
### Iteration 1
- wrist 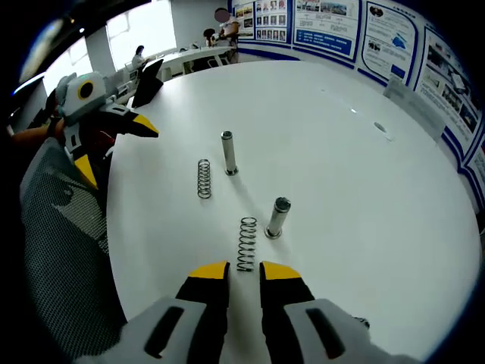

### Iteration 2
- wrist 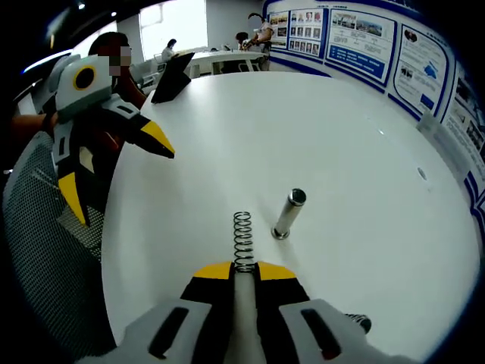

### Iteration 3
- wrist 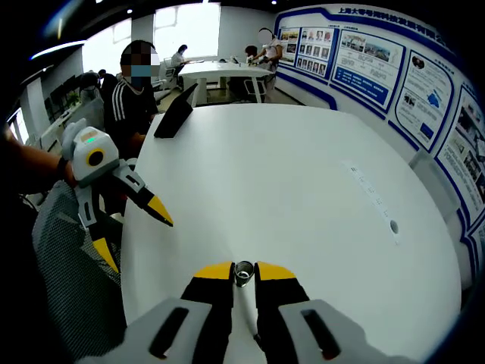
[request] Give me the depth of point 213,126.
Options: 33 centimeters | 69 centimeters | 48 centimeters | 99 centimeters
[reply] 48 centimeters
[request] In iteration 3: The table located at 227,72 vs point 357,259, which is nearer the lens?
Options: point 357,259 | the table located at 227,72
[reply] point 357,259
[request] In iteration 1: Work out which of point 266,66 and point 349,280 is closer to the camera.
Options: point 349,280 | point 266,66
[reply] point 349,280
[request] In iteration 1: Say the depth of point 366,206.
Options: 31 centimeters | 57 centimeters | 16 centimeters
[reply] 16 centimeters
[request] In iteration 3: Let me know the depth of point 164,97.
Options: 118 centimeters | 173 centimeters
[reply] 173 centimeters
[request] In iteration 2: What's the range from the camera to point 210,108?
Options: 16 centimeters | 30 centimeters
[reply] 30 centimeters
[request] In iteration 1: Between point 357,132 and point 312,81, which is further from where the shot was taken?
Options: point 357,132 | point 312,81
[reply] point 312,81
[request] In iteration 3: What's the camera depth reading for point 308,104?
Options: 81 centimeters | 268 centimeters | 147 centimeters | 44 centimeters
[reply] 268 centimeters
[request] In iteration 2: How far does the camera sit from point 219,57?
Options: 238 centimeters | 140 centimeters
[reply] 140 centimeters
